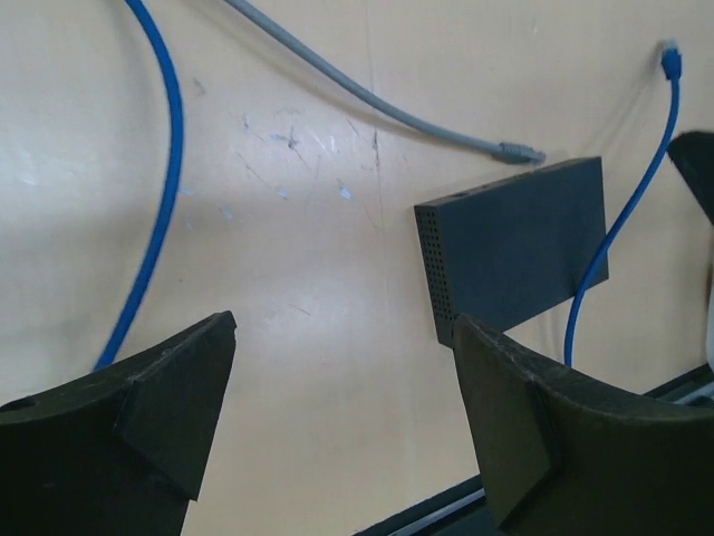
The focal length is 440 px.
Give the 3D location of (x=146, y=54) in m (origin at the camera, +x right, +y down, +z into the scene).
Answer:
(-0.099, -0.102, 0.201)

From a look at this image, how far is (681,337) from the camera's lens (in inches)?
18.22

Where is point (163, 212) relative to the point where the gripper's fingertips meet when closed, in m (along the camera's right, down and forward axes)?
(-0.081, -0.043, 0.041)

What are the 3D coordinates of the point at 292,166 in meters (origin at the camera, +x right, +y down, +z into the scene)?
(-0.037, -0.059, 0.241)

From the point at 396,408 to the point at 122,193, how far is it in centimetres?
21.1

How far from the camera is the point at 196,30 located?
20.9cm

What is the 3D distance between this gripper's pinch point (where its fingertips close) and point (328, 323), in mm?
117

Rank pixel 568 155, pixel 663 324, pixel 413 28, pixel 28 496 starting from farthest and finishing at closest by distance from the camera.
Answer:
pixel 663 324, pixel 568 155, pixel 413 28, pixel 28 496

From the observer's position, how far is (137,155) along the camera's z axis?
0.205 m

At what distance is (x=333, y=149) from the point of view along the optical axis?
0.251 meters

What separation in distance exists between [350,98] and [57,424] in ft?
0.743

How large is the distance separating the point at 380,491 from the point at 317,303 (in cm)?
14.6

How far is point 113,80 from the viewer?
0.196 metres

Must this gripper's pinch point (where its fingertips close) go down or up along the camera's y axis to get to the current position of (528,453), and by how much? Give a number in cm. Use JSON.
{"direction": "down", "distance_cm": 2.0}

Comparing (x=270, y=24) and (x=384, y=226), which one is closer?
(x=270, y=24)

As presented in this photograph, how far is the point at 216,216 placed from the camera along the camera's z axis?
226mm

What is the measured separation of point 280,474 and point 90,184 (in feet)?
0.625

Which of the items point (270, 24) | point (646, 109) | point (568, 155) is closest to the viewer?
point (270, 24)

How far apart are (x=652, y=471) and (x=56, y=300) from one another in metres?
0.228

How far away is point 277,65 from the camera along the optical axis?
229 mm

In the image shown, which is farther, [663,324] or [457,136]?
[663,324]

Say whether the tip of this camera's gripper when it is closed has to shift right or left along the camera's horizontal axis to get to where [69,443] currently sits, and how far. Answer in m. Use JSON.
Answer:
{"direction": "left", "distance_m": 0.040}

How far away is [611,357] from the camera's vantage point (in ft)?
1.341

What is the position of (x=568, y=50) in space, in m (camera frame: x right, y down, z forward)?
(0.157, -0.169, 0.326)

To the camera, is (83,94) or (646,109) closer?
(83,94)

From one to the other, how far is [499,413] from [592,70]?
0.341 metres

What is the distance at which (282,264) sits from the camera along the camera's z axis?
0.246 m
